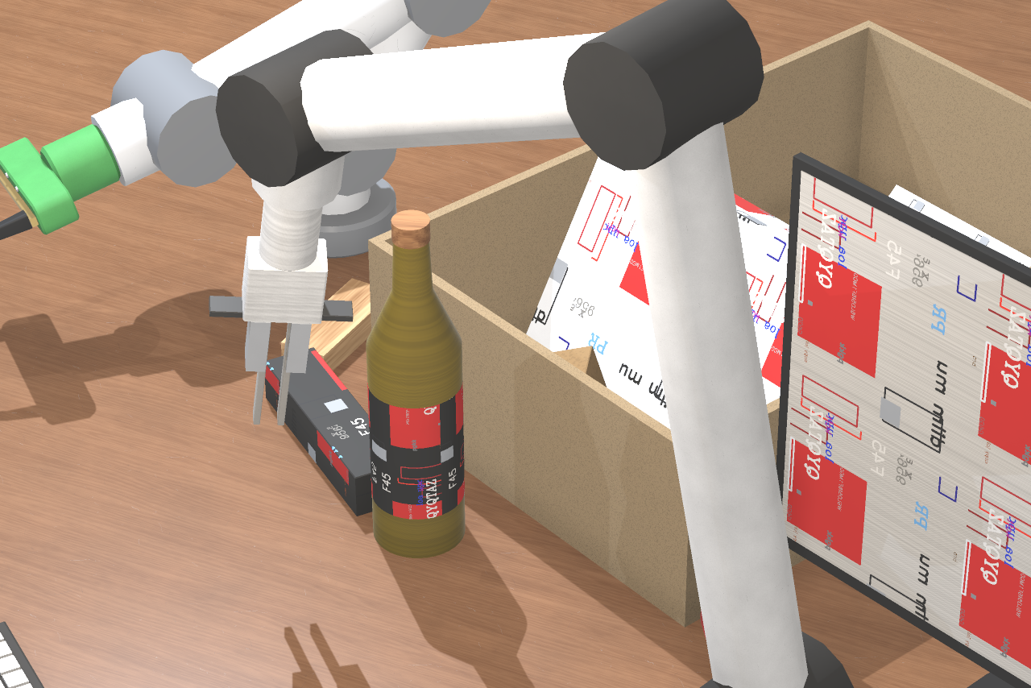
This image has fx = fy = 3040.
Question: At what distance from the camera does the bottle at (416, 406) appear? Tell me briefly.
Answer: That's 239 cm.

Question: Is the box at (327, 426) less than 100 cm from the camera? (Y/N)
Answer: N

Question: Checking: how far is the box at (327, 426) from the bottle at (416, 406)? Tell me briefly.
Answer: Around 19 cm.

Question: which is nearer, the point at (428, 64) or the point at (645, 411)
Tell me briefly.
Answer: The point at (428, 64) is closest.

